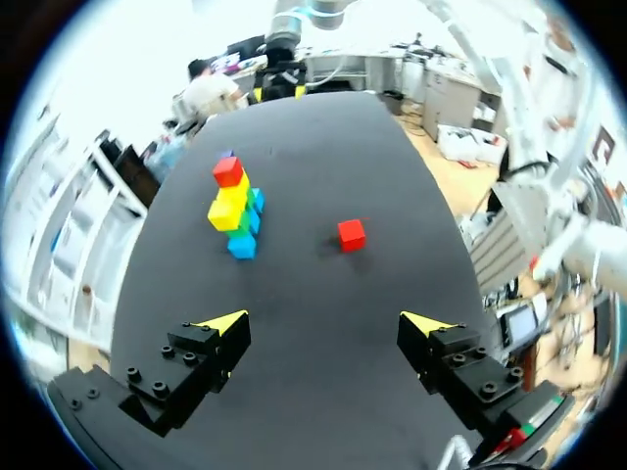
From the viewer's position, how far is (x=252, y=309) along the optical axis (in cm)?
25.7

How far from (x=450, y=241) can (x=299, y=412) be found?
12.75 inches

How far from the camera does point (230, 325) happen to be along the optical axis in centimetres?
8.5

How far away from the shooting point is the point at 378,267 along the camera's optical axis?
275 mm

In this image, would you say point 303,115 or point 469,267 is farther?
point 303,115

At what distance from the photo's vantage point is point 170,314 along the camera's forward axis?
0.255m

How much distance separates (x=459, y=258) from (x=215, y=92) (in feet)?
7.123

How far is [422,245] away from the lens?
0.938 ft

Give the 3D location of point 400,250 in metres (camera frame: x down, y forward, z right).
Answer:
(0.015, 0.286, 0.112)

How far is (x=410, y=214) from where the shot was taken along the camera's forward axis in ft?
1.042

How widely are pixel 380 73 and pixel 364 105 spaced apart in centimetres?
241.6

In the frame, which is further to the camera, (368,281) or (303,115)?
(303,115)

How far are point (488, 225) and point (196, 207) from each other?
1125 millimetres

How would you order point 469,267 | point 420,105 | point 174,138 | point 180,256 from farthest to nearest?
1. point 420,105
2. point 174,138
3. point 180,256
4. point 469,267

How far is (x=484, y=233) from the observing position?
1.696ft

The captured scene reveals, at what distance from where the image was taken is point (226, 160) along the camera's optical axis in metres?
0.246

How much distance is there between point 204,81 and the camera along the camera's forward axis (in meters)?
1.254

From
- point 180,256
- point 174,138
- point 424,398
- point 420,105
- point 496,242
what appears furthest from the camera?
point 420,105

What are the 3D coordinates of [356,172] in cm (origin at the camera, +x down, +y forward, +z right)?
(-13.1, 38.3, 6.4)

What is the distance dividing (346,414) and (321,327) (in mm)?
118

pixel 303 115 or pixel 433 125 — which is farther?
pixel 433 125

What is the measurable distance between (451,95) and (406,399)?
6.847ft

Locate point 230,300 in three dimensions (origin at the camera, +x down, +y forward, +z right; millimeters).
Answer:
(86, 267, -132)
